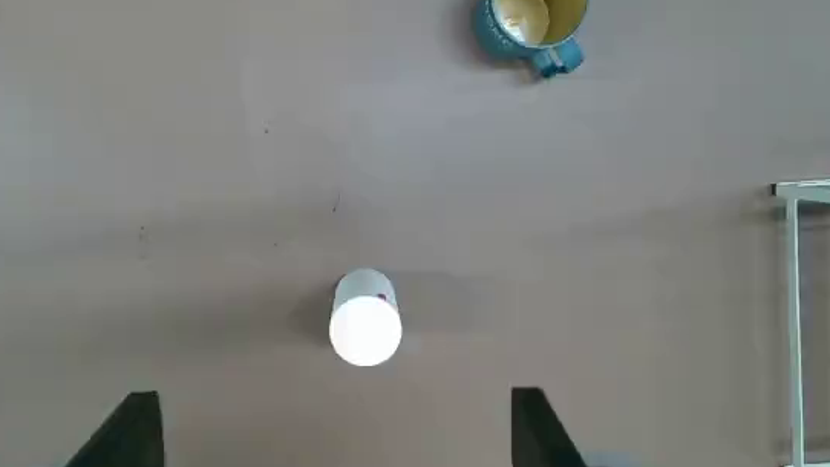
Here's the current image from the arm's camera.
Input: Approach-axis distance from fingertips to the tall white cylindrical lid near (x=366, y=326), please.
Output: Approx. 31.5 centimetres.
